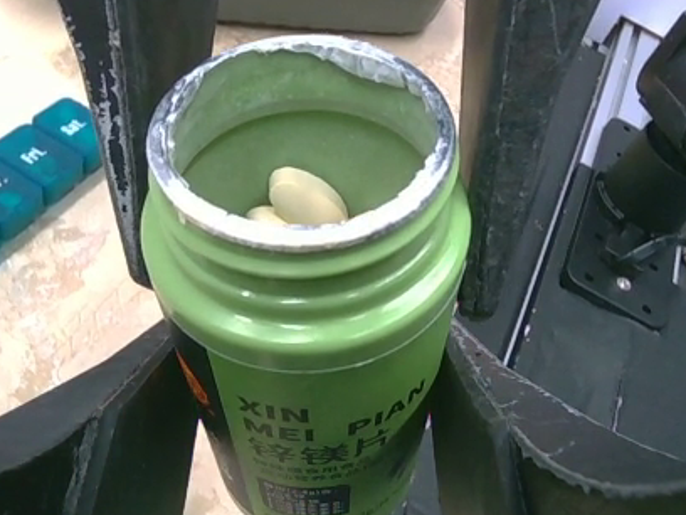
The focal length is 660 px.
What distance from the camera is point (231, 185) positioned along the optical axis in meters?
0.10

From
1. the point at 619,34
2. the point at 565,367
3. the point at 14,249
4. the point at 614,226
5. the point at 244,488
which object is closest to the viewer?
the point at 244,488

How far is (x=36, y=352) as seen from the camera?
0.29 metres

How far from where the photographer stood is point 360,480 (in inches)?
4.66

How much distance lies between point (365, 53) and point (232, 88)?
21 millimetres

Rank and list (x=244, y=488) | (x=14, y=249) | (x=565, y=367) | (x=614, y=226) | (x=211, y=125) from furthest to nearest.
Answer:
1. (x=614, y=226)
2. (x=565, y=367)
3. (x=14, y=249)
4. (x=244, y=488)
5. (x=211, y=125)

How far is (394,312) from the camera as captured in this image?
0.09m

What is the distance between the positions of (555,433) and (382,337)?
25mm

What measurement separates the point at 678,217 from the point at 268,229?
1.367 feet

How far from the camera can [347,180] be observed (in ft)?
0.36

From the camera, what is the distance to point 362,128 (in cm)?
10.4

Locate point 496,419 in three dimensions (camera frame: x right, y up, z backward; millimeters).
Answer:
(20, -21, -88)

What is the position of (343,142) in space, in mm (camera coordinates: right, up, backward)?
(0, 19, -107)

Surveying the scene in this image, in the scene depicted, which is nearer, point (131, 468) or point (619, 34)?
point (131, 468)

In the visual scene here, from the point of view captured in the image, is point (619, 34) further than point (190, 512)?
Yes

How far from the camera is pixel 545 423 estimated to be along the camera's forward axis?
8.7cm

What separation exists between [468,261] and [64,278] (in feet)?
0.86

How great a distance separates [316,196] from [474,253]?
27 mm

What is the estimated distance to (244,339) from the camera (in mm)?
85

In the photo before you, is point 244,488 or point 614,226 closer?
point 244,488

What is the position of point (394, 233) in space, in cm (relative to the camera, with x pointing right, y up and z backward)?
(0.6, 0.3, -8.0)

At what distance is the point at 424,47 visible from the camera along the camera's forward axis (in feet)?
1.73
